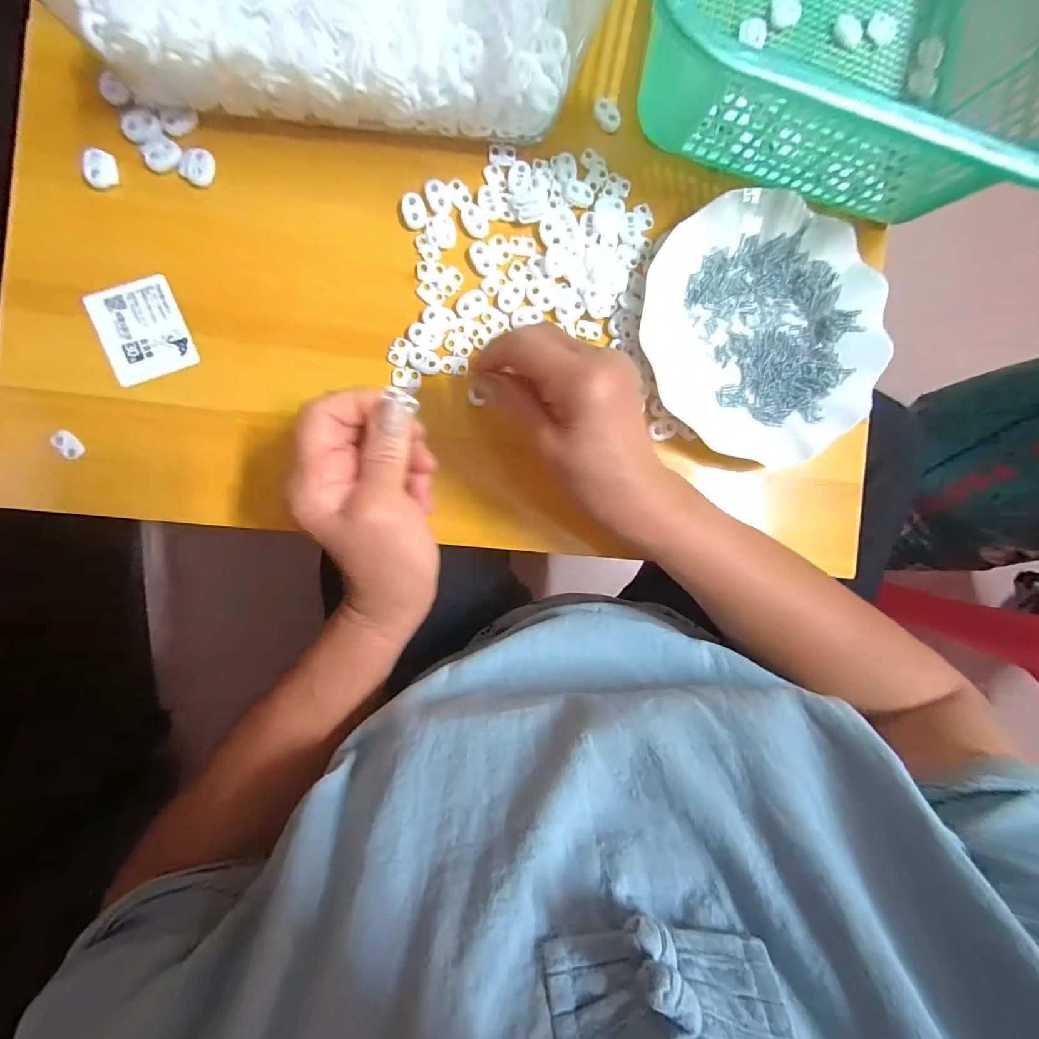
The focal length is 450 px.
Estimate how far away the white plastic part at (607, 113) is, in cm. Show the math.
Opposite edges: (607, 97), (607, 133)
Real size ≈ 2.6 cm
Size in pixels = 133 - 97 = 36 px
Depth = focal length × real size / size in pixels = 450 × 2.6 / 36 = 32.5 cm
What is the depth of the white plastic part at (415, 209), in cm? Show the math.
Opposite edges: (413, 192), (413, 230)
Real size ≈ 2.6 cm
Size in pixels = 230 - 192 = 38 px
Depth = focal length × real size / size in pixels = 450 × 2.6 / 38 = 30.8 cm
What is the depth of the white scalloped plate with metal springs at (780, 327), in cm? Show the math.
Opposite edges: (764, 188), (764, 466)
Real size ≈ 20.1 cm
Size in pixels = 466 - 188 = 278 px
Depth = focal length × real size / size in pixels = 450 × 20.1 / 278 = 32.5 cm
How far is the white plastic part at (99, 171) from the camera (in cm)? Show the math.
Opposite edges: (99, 148), (99, 190)
Real size ≈ 2.6 cm
Size in pixels = 190 - 148 = 42 px
Depth = focal length × real size / size in pixels = 450 × 2.6 / 42 = 27.9 cm
